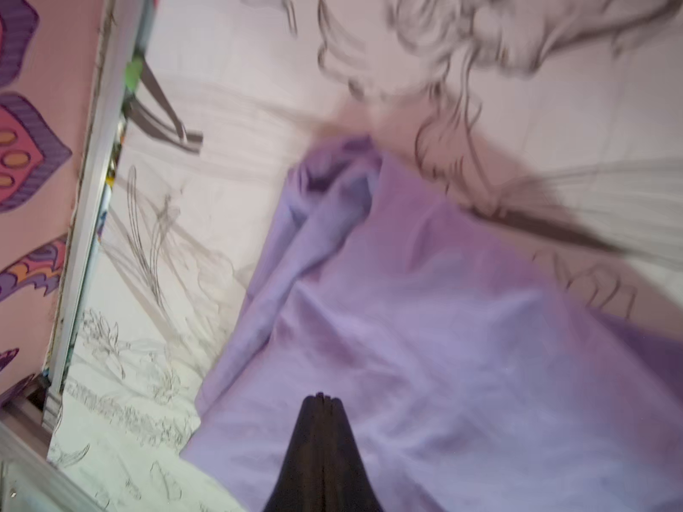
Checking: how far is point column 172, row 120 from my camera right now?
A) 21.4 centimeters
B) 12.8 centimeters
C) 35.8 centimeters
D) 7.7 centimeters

B

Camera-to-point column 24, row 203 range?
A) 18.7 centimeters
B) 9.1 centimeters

A

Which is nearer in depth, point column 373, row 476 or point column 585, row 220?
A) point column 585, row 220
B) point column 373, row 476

A

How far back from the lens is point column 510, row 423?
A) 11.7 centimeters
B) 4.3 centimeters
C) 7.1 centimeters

A

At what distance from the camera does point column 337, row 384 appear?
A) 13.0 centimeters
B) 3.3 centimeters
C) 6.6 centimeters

A

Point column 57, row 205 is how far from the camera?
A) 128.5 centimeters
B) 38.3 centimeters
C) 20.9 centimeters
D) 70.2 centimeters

C

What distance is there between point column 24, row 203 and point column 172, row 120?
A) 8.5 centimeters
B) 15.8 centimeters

B

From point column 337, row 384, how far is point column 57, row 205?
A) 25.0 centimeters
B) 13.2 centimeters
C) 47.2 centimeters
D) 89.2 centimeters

A

